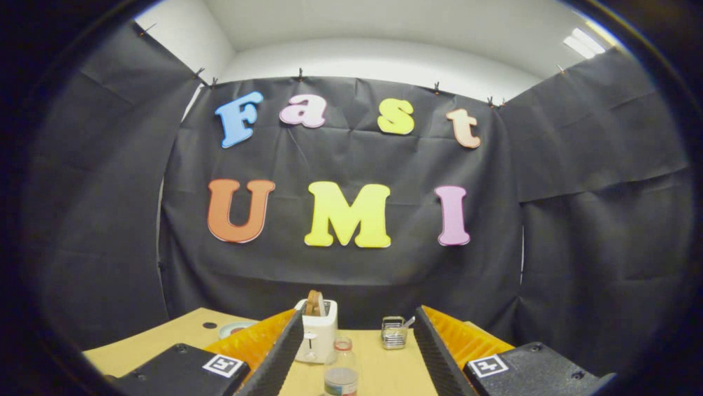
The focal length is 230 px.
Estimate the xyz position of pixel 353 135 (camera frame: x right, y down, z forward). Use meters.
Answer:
(0.006, -0.326, 1.002)

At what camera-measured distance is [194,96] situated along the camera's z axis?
3.302 ft

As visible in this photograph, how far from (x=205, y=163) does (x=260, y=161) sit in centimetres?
29.9

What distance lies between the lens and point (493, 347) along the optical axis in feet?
0.228

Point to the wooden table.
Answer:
(395, 394)

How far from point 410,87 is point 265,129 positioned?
0.813 metres

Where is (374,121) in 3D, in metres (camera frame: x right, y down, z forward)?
(0.104, -0.420, 1.033)

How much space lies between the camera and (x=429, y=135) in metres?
1.036

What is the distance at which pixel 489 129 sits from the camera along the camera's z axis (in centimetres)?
106.7

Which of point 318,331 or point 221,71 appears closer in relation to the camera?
point 318,331

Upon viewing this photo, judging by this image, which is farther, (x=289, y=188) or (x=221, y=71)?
(x=221, y=71)

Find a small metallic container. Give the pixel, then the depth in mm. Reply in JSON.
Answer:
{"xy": [393, 333], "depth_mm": 536}

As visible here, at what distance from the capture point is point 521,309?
2.560 feet

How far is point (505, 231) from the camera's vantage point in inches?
35.86

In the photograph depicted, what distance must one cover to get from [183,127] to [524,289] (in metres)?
2.030

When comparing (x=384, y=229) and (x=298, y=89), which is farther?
(x=298, y=89)

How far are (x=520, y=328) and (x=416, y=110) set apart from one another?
1.410m

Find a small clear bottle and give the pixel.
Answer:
[340, 383]

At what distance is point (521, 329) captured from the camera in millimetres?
722

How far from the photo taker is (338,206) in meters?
0.903

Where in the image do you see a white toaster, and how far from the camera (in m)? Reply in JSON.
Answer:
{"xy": [316, 338], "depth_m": 0.440}
